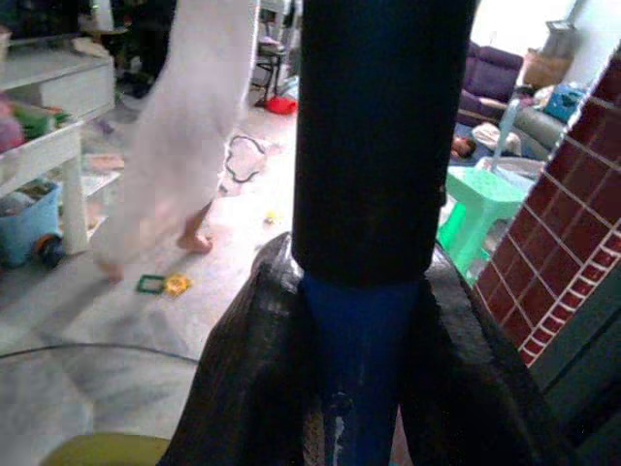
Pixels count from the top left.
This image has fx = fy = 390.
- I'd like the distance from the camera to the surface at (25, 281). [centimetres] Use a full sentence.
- The surface at (25, 281) lies at roughly 101.2cm from the camera.
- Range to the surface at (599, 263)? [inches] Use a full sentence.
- The distance between the lens and the surface at (599, 263) is 15.4in.
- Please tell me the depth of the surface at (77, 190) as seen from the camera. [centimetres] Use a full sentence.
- The surface at (77, 190) appears at a camera distance of 107.1cm.
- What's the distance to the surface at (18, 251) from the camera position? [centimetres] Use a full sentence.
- Along the camera's viewing axis, the surface at (18, 251) is 103.0cm out.
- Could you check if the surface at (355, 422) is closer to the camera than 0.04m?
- No
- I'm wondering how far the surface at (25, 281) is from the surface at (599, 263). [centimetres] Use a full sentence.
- A string stretched from the surface at (599, 263) to the surface at (25, 281) would measure 120.5cm.
